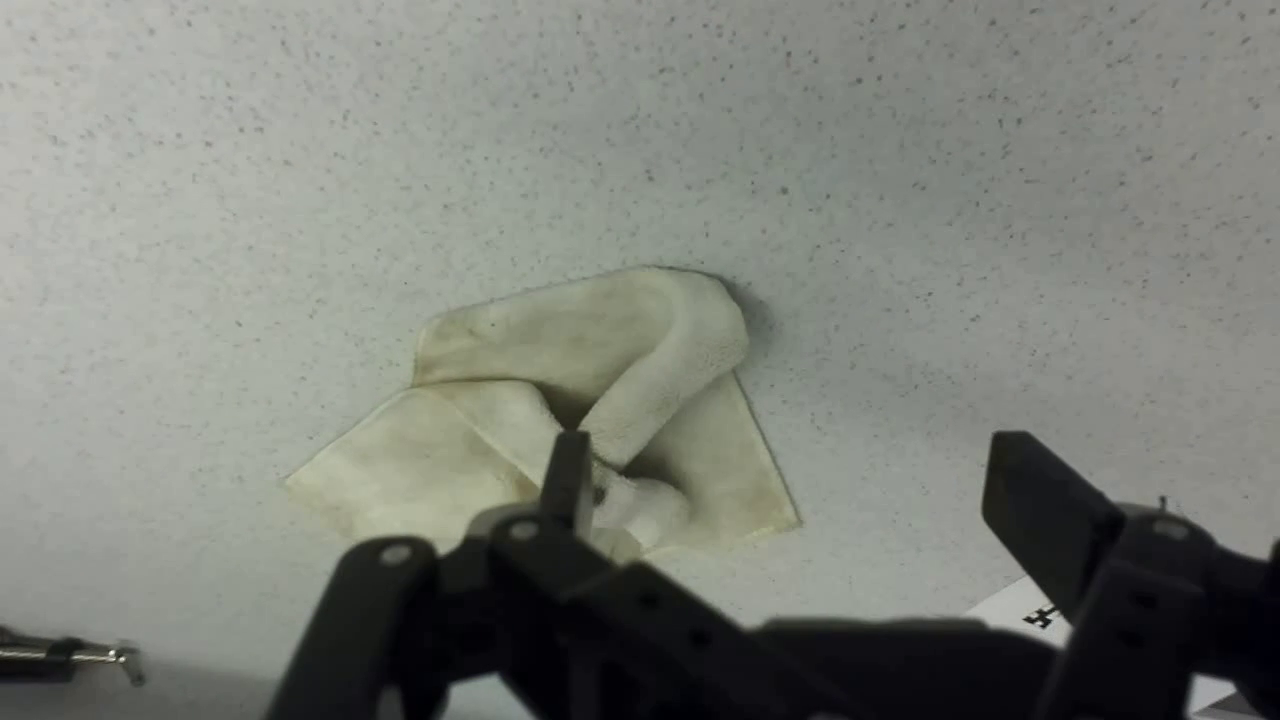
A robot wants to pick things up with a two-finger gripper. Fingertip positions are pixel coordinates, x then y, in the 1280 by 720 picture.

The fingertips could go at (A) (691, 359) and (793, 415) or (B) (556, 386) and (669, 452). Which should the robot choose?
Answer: B

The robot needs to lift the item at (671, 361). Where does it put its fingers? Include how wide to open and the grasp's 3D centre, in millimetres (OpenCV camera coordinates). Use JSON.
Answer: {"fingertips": [[578, 381], [686, 428]], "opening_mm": 55, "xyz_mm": [-4, 19, 329]}

